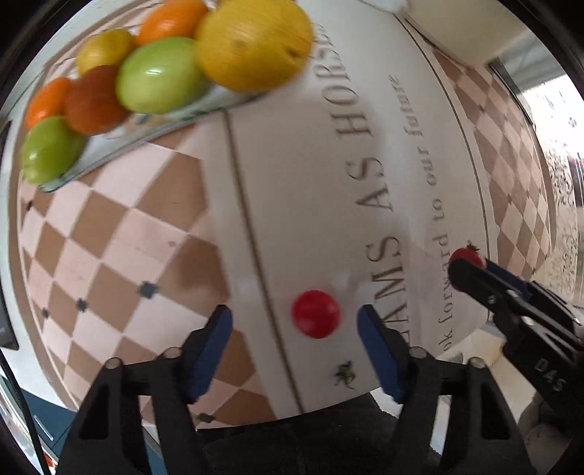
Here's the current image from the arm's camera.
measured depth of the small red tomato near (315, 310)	12.7 centimeters
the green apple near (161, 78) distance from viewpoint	8.0 centimeters
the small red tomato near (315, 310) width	3.0 centimeters
